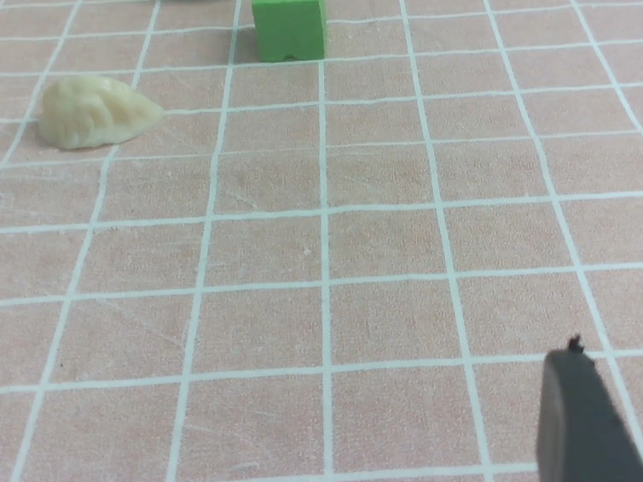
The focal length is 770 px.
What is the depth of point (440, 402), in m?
0.256
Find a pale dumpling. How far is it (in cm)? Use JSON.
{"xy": [95, 113], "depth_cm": 35.9}
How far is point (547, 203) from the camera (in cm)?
32.4
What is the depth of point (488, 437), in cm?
24.6
